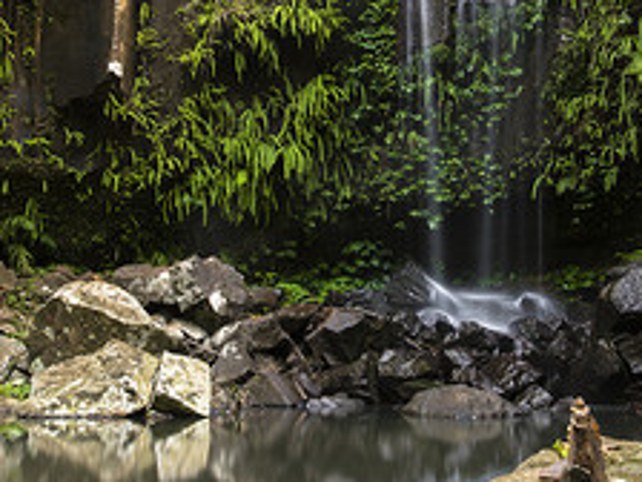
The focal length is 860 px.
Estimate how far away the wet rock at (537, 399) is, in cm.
792.2
